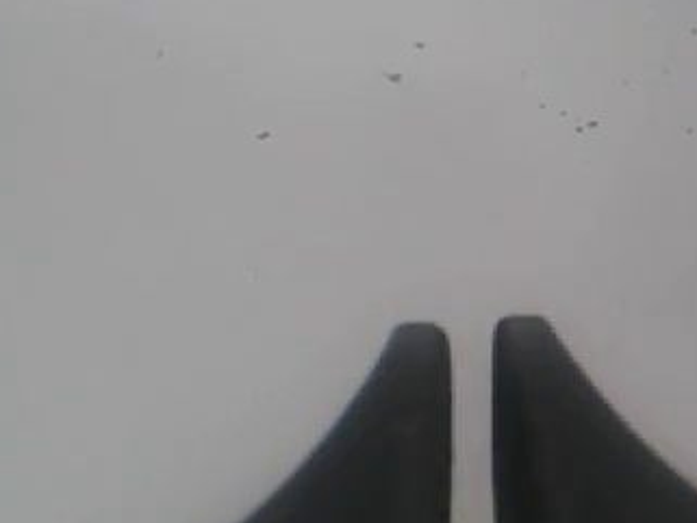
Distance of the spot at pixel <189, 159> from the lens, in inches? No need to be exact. I'd say 27in.
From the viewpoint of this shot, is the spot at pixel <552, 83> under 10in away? No
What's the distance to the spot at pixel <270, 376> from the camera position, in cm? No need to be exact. About 74cm from the camera.
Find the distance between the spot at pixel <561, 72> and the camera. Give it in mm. About 672mm.
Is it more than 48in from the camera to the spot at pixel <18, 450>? No
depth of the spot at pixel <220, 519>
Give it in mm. About 786mm.
